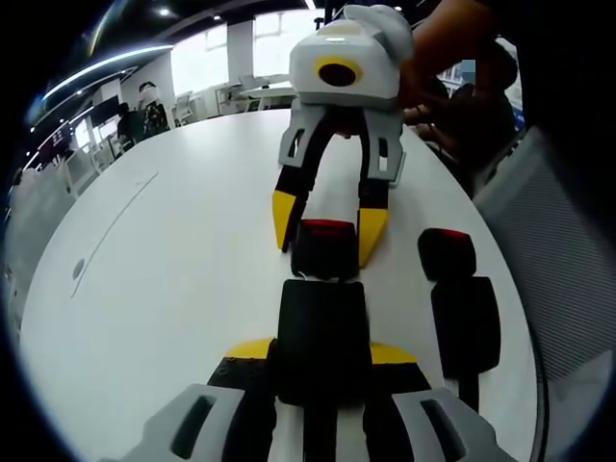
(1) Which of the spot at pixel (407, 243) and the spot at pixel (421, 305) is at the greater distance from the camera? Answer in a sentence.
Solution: Out of the spot at pixel (407, 243) and the spot at pixel (421, 305), the one further from the camera is the spot at pixel (407, 243).
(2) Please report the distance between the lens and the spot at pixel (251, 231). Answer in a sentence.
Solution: The range from the camera to the spot at pixel (251, 231) is 193 mm.
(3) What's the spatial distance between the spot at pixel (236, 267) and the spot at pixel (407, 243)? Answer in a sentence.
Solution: The direct distance between the spot at pixel (236, 267) and the spot at pixel (407, 243) works out to 159 mm.
